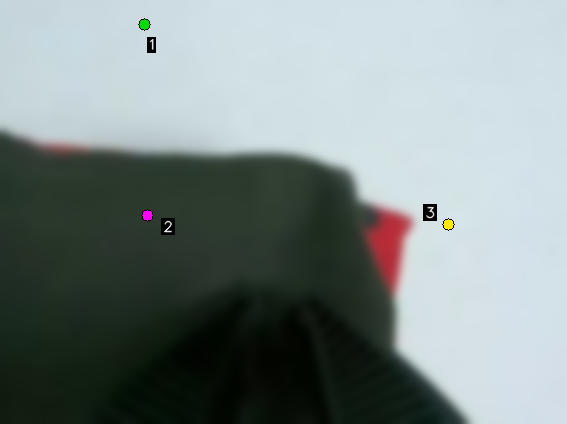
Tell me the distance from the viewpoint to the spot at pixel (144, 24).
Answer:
19.4 cm
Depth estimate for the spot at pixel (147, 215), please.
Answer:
13.5 cm
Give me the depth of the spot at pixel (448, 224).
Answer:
20.9 cm
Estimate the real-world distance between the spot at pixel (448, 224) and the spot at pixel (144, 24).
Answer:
12.9 cm
